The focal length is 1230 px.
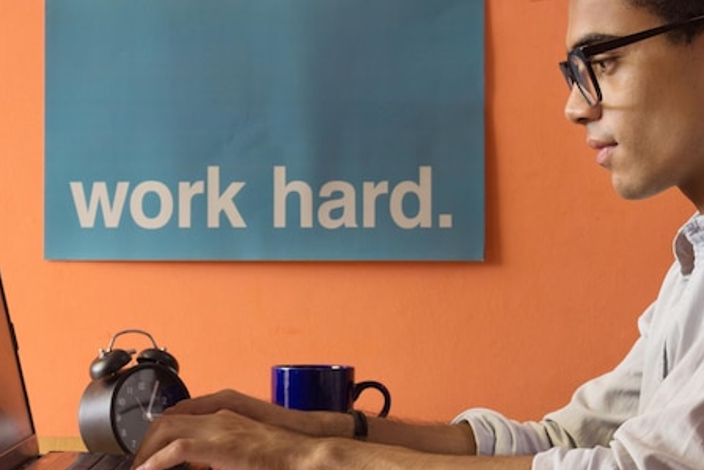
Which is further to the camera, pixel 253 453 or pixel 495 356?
pixel 495 356

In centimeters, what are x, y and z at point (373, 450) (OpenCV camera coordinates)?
(2, 20, 112)

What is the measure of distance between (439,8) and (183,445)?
3.79 ft

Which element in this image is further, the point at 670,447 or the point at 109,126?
the point at 109,126

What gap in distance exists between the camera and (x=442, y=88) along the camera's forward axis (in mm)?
2101

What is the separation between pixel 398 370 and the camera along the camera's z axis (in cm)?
210

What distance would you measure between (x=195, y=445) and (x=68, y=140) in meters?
1.06

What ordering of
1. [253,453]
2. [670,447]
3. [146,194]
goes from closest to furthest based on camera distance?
[670,447], [253,453], [146,194]

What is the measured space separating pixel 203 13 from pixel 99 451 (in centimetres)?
87

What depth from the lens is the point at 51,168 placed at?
210 cm

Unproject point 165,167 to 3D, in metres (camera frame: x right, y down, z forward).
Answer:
(-0.32, -0.11, 2.09)

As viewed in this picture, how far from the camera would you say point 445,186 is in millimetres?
2088

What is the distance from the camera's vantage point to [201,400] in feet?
4.65

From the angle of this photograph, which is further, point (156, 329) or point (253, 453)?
point (156, 329)

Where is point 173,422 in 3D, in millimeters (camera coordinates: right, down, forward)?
(-180, 189, 1236)

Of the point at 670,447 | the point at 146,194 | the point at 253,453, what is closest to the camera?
the point at 670,447

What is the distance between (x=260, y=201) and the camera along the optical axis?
2.08 m

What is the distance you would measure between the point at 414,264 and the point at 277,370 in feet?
1.52

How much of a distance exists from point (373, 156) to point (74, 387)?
646 millimetres

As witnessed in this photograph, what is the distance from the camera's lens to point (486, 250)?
2107mm

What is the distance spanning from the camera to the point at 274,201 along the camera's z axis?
6.83 feet

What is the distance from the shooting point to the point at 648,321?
1609 millimetres

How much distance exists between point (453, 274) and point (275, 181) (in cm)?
34
